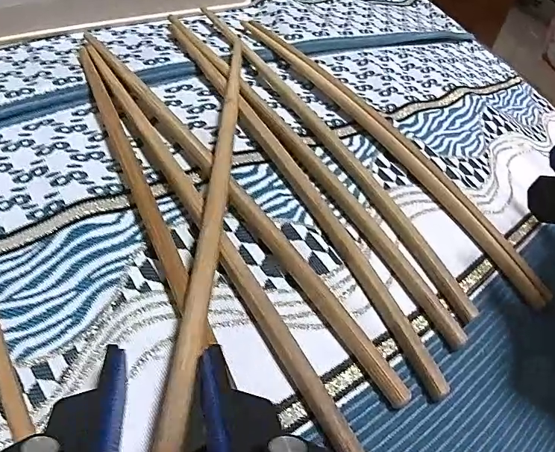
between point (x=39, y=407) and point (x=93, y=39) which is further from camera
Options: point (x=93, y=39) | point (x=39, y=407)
point (x=93, y=39)
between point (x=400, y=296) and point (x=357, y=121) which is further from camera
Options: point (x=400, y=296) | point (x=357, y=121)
point (x=357, y=121)
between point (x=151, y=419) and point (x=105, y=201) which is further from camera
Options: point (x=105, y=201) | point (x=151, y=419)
point (x=105, y=201)
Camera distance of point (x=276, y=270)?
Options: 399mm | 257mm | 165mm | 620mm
165mm
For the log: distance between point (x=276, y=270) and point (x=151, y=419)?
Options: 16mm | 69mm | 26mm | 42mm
69mm
